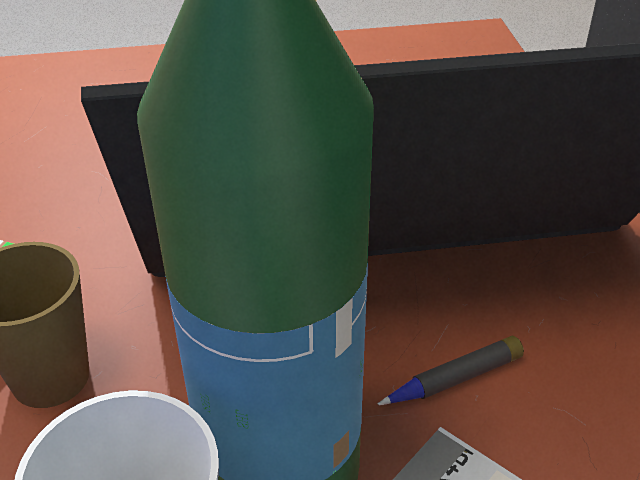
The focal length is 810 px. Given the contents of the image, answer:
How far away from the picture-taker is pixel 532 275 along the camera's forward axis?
57.0 cm

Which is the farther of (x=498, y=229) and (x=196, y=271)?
(x=498, y=229)

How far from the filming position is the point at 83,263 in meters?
0.583

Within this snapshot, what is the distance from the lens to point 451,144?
17.74 inches

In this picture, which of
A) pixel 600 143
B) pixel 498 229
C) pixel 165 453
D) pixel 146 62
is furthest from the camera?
pixel 146 62

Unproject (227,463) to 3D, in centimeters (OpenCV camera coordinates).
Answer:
(-4.4, 10.8, 39.0)

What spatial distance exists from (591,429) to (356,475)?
0.467 feet

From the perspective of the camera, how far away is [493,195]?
1.707 feet

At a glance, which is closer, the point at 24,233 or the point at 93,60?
the point at 24,233

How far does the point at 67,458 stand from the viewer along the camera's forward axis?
35.4cm

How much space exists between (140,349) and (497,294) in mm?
241

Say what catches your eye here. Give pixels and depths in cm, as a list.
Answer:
- cup (46, 338): 44.3 cm

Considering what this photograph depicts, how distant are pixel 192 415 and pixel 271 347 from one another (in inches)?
1.99

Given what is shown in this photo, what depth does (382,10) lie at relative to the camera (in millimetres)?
2775

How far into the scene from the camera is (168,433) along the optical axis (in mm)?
364

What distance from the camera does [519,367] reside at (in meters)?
0.507

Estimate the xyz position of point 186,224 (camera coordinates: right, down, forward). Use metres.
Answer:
(-0.048, -0.006, 0.295)

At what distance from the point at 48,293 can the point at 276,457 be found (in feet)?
0.648
